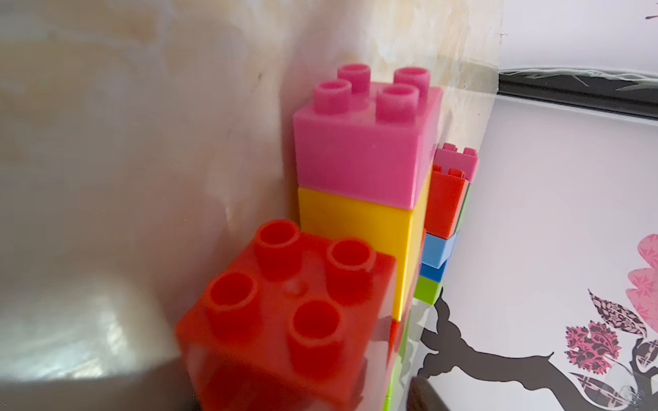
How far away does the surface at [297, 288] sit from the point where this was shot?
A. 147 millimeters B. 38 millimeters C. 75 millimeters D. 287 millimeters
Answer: C.
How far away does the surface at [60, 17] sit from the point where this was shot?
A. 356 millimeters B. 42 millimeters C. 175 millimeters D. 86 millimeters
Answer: B.
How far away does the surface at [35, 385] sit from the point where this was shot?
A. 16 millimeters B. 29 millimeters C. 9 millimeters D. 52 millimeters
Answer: D.
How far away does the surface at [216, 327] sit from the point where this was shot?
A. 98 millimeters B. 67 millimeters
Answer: B.
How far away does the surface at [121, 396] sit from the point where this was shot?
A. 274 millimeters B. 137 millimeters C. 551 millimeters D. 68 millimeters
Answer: D.
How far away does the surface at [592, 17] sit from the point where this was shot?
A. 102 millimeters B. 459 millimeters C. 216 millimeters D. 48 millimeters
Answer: B.
